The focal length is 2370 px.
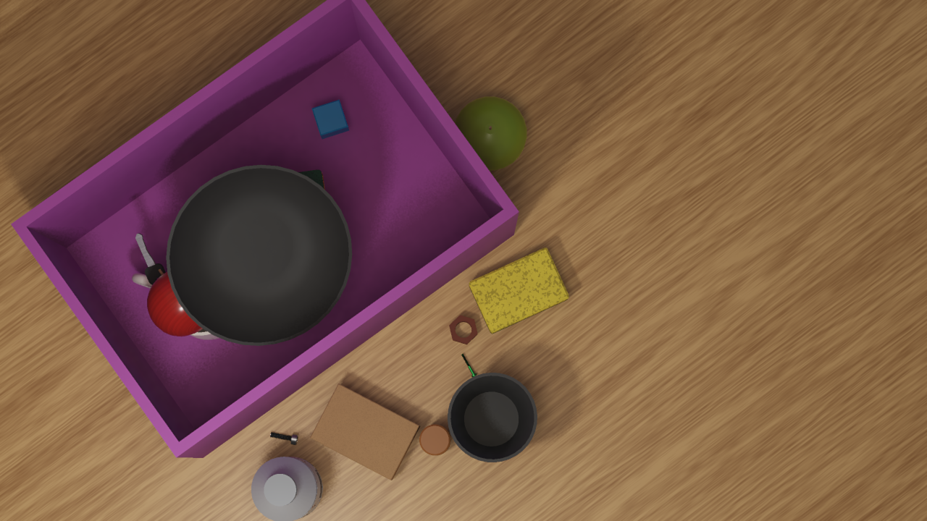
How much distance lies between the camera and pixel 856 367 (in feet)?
7.731

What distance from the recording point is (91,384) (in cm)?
235.6

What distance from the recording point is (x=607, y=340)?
235.9cm

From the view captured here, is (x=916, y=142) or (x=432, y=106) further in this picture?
(x=916, y=142)

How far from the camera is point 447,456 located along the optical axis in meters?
2.349

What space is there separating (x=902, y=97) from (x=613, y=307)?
360 millimetres

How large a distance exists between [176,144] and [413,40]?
11.05 inches

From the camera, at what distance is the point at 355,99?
93.56 inches

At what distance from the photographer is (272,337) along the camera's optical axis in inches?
87.74

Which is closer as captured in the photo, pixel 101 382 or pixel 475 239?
pixel 475 239

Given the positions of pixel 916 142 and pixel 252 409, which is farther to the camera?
pixel 916 142

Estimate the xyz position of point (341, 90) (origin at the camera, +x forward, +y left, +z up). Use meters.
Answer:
(2.377, 0.122, 0.171)

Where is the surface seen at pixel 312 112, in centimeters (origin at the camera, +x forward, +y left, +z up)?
(237.5, 15.1, 14.8)

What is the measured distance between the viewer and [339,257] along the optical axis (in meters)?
2.231

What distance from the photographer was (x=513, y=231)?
7.612 ft

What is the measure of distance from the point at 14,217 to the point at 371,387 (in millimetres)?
396

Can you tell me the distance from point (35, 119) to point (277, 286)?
0.329 meters
